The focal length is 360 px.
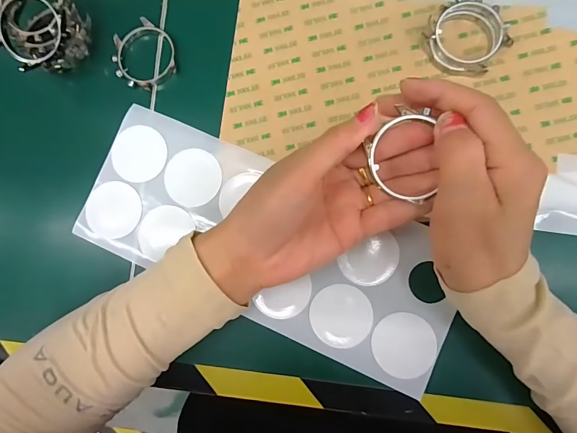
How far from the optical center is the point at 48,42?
262 mm

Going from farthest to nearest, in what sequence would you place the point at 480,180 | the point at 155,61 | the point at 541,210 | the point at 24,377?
the point at 155,61 > the point at 541,210 > the point at 24,377 > the point at 480,180

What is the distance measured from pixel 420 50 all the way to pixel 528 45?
0.247 feet

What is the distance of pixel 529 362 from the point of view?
193mm

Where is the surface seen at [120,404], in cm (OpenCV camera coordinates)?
(-10.6, 11.9, 22.2)

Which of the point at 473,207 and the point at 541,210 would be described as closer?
the point at 473,207

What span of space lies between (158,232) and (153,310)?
76mm

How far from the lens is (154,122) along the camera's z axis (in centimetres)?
27.8

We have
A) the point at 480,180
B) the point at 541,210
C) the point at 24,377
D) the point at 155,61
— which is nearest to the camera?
the point at 480,180

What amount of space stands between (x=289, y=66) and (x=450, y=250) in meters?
0.179

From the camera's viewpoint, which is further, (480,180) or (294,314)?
(294,314)

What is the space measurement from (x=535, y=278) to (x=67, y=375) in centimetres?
26.2

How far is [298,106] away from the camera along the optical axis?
273 millimetres

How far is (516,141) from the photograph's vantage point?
0.566 feet

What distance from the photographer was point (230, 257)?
20.1cm

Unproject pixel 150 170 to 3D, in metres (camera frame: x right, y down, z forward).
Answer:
(-0.105, -0.035, 0.271)

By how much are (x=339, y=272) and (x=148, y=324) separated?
0.128 m

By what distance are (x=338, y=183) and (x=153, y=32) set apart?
0.195 meters

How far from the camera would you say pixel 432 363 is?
0.807 feet

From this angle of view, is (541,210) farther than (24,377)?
Yes

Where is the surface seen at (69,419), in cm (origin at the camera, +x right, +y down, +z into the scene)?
(-12.9, 11.9, 20.5)

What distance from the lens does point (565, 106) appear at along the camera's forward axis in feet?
0.858

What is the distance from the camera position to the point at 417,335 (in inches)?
9.83
